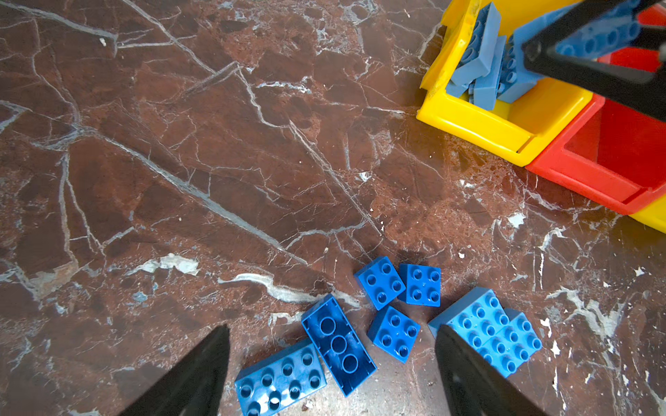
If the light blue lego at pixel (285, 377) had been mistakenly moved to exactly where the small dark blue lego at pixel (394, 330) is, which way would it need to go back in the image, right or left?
Left

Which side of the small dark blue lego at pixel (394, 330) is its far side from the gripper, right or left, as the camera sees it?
Right

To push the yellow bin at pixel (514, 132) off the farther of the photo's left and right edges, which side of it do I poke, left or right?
Right

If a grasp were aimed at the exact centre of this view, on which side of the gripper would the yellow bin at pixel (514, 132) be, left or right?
Right

